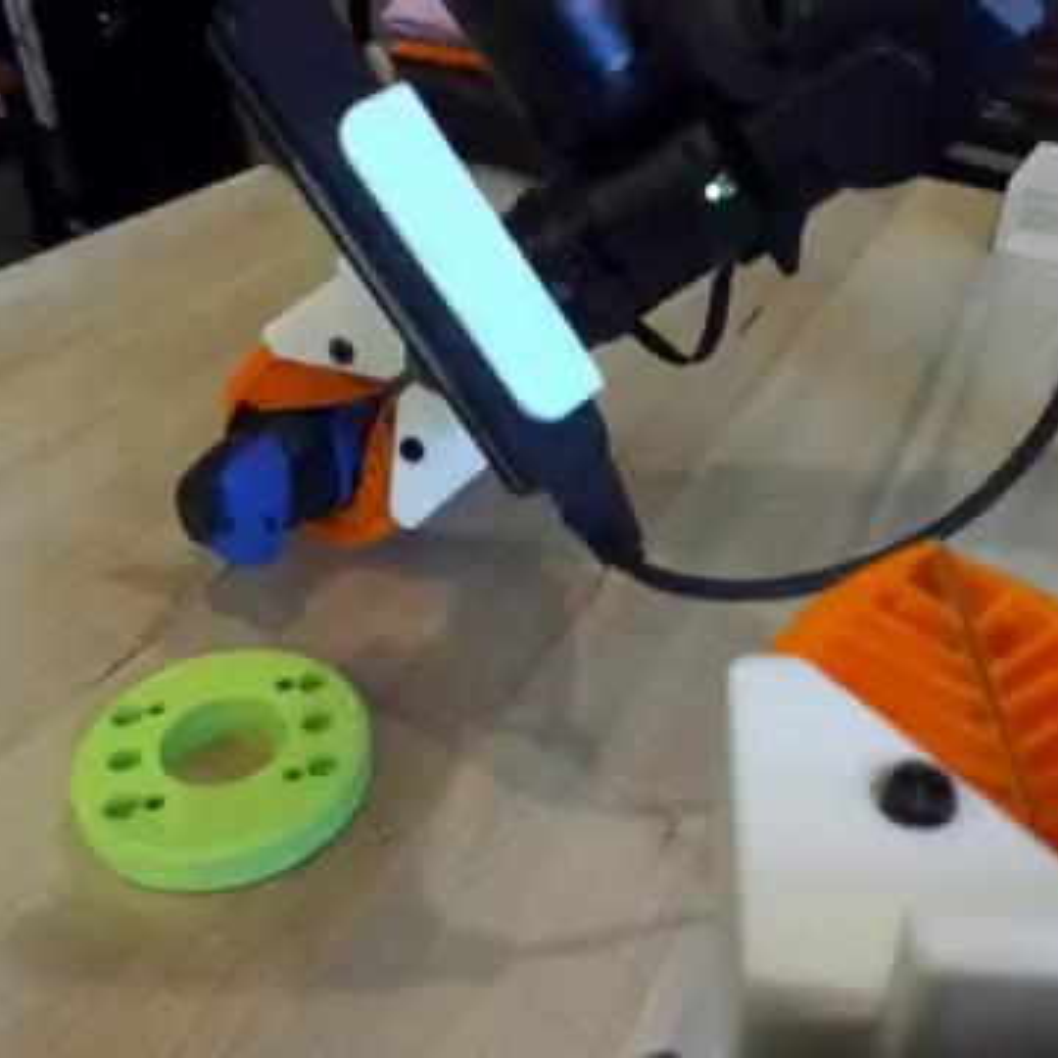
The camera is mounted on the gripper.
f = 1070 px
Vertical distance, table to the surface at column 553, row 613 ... 0 mm
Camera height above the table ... 285 mm
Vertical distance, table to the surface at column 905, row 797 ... 216 mm
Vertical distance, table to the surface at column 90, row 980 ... 0 mm
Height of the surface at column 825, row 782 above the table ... 215 mm
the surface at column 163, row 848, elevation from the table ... 20 mm
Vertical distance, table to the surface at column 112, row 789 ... 20 mm
